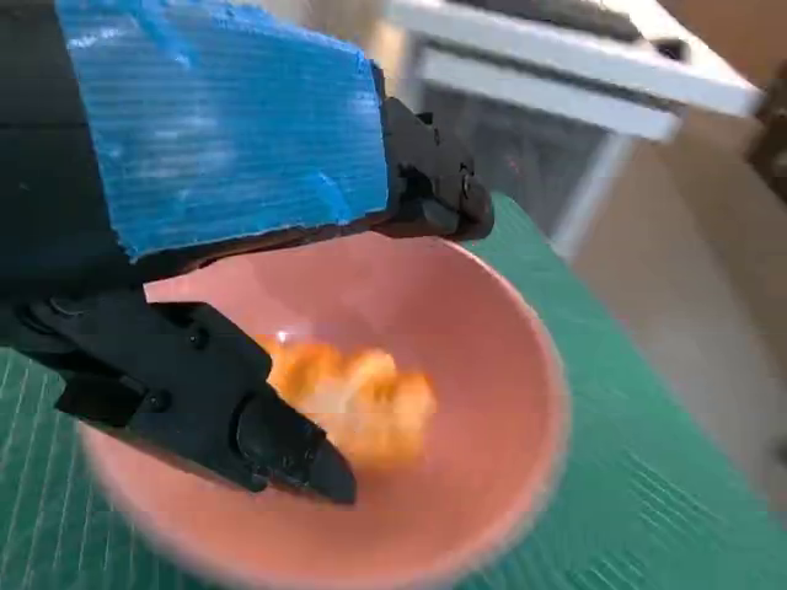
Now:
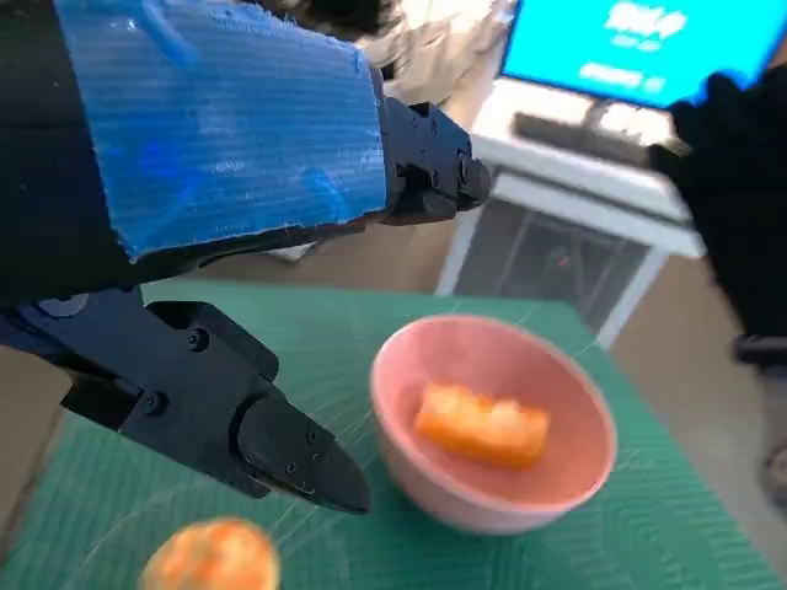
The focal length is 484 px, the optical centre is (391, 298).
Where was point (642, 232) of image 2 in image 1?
[605, 115]
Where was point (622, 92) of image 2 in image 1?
out of view
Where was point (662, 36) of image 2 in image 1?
out of view
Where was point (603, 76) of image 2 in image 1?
out of view
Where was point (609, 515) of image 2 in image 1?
[573, 500]
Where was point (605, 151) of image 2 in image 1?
[558, 15]
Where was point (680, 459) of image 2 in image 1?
[669, 396]
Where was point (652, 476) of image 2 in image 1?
[633, 427]
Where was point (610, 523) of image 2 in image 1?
[575, 512]
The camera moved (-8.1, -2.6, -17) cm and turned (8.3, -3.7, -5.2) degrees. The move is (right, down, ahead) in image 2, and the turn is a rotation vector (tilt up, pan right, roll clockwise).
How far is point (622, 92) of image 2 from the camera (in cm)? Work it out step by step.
Same point in image 1: out of view, so can't triangulate
Estimated depth ≈ 115.1 cm
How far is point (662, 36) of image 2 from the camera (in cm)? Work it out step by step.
Same point in image 1: out of view, so can't triangulate
Estimated depth ≈ 107.0 cm
